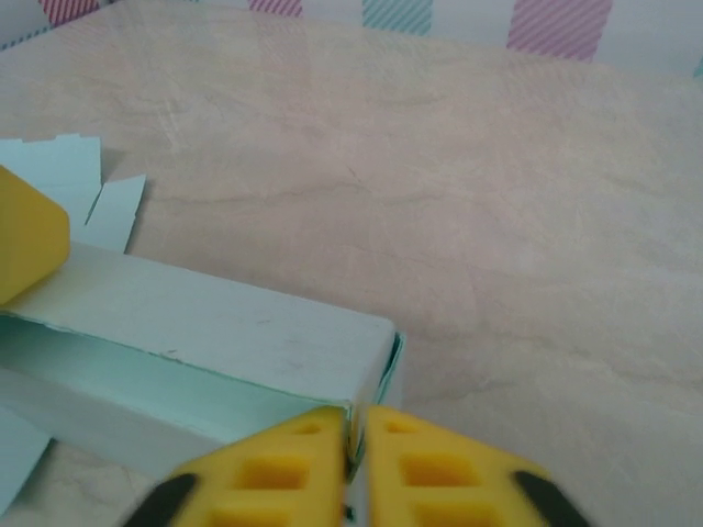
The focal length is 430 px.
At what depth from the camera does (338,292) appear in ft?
0.821

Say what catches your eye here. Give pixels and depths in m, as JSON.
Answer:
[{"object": "long panel", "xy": [209, 318], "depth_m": 0.117}]

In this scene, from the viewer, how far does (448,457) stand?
7.0 cm

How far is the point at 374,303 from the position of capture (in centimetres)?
24.4

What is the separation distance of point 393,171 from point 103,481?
0.255 m

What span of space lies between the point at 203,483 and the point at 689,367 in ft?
0.779

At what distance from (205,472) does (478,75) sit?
0.435 m

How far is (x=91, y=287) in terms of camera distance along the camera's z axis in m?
0.125

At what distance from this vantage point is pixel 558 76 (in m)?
0.403

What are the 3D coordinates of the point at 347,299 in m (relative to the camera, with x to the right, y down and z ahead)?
(0.001, 0.019, 0.247)

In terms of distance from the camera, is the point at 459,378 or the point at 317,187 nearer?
the point at 459,378

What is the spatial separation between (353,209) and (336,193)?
2.1cm

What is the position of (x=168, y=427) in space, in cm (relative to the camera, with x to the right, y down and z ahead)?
(-4.8, 4.4, 11.6)

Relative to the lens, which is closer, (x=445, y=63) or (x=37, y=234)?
(x=37, y=234)

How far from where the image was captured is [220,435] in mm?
108

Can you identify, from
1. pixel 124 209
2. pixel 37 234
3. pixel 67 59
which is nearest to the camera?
pixel 37 234

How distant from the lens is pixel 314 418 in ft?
0.270

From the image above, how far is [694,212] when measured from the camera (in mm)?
276
